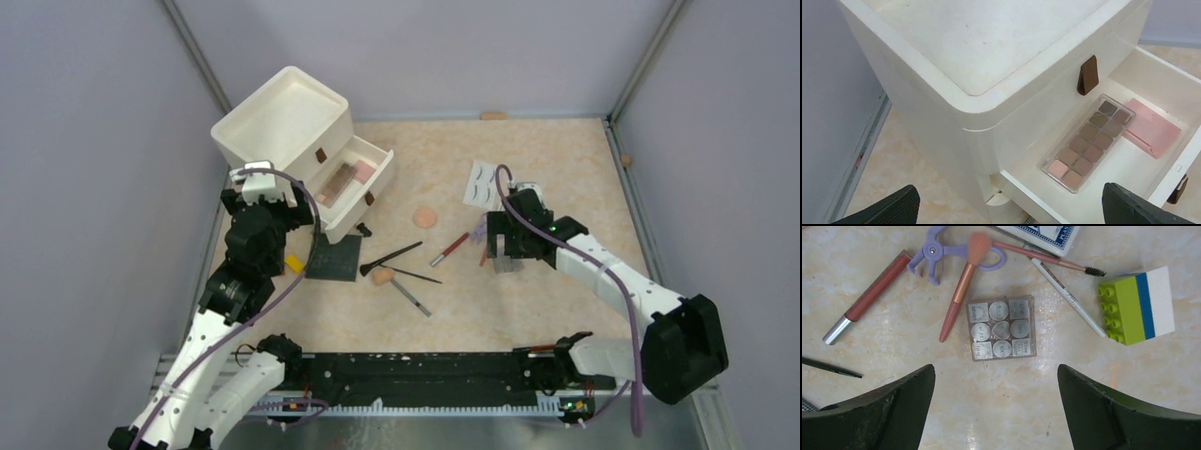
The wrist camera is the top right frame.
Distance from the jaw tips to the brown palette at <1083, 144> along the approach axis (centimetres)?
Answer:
About 17.3 centimetres, forward only.
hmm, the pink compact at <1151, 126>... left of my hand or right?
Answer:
Right, as far as I can tell.
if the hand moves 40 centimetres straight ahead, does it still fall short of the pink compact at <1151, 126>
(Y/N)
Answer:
N
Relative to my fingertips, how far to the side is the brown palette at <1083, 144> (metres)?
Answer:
Estimate: 0.088 metres right.
